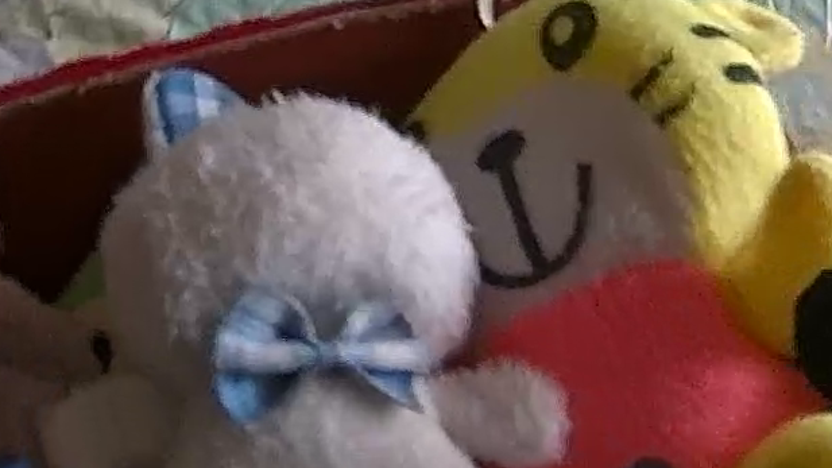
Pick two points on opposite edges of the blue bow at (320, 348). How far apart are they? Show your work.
Physical size ~ 3.9 cm
Edge pixels: (212, 359), (416, 339)
Size in pixels = sqrt((416 - 212)**2 + (359 - 339)**2) = 205 px
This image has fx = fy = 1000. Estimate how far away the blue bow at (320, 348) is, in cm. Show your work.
Depth = focal length * physical size / size in pixels = 1000 * 3.9 / 205 = 19.0 cm
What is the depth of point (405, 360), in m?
0.19
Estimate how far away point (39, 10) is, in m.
0.54
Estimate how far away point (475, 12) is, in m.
0.28
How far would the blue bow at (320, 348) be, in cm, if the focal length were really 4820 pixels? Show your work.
Depth = focal length * physical size / size in pixels = 4820 * 3.9 / 205 = 91.7 cm
